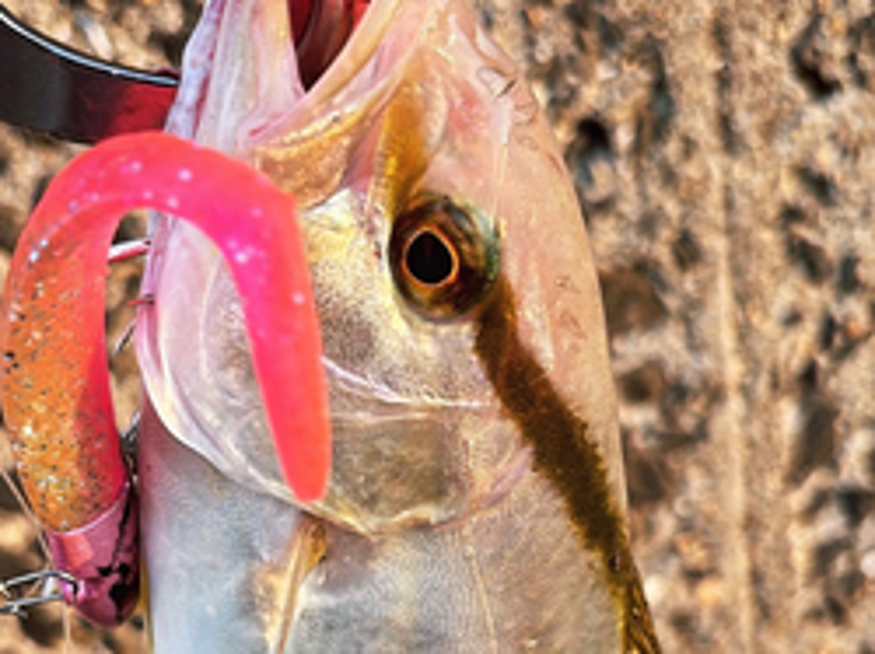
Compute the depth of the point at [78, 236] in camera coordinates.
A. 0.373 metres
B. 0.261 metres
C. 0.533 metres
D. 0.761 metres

A.

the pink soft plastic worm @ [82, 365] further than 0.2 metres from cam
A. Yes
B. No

A.

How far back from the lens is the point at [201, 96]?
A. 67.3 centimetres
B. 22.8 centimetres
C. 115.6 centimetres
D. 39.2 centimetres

D.

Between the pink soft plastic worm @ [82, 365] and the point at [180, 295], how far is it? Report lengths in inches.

0.8 inches

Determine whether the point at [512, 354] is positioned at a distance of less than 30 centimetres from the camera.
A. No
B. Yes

A.

